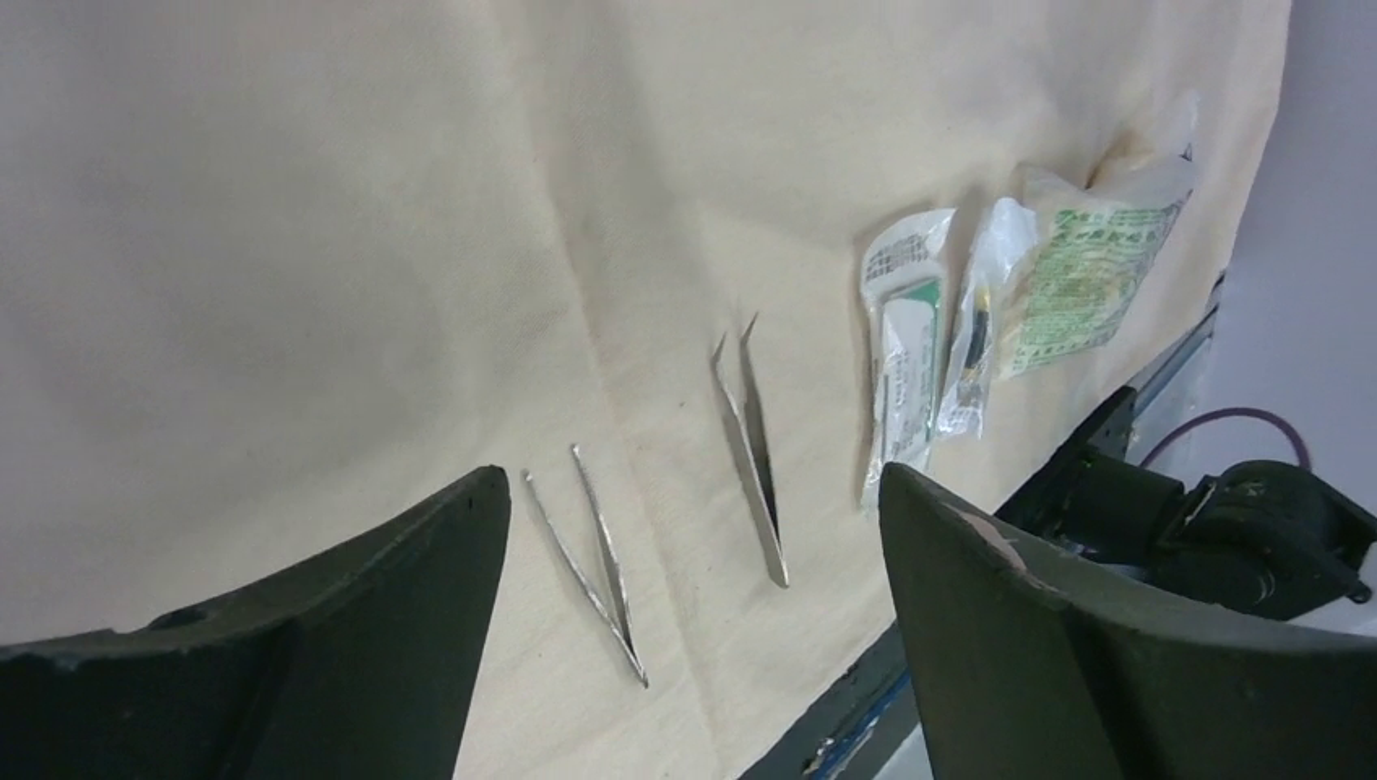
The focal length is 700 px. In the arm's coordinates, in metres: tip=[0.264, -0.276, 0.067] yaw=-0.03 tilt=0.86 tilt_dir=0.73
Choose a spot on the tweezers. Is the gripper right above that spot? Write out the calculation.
Tweezers: at (619, 621)
Where the gripper would land: (560, 412)
Offset right in the picture ≈ 0.017 m
Offset up in the picture ≈ -0.079 m
Picture right, in the arm's axes = (cos(yaw), sin(yaw)) = (cos(-0.03), sin(-0.03)) = (1.000, -0.030)
Picture up, in the arm's axes = (-sin(yaw), cos(yaw)) = (0.030, 1.000)
Move = offset right · picture right + offset up · picture up = 0.017 · (1.000, -0.030) + (-0.079) · (0.030, 1.000) = (0.015, -0.080) m
New position = tip + move = (0.264, -0.276) + (0.015, -0.080) = (0.279, -0.356) m
Length of the move = √(0.015² + (-0.080)²) = 0.081 m
Lined up (within 0.02 m)? 0.081 ≥ 0.02, so no
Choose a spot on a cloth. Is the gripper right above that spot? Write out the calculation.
Cloth: at (398, 228)
Where the gripper would land: (560, 412)
Offset right in the picture ≈ -0.037 m
Offset up in the picture ≈ 0.051 m
Picture right, in the arm's axes = (cos(yaw), sin(yaw)) = (cos(-0.03), sin(-0.03)) = (1.000, -0.030)
Picture up, in the arm's axes = (-sin(yaw), cos(yaw)) = (0.030, 1.000)
Move = offset right · picture right + offset up · picture up = -0.037 · (1.000, -0.030) + 0.051 · (0.030, 1.000) = (-0.035, 0.052) m
New position = tip + move = (0.264, -0.276) + (-0.035, 0.052) = (0.229, -0.224) m
Length of the move = √((-0.035)² + 0.052²) = 0.063 m
Lined up (within 0.02 m)? 0.063 ≥ 0.02, so no
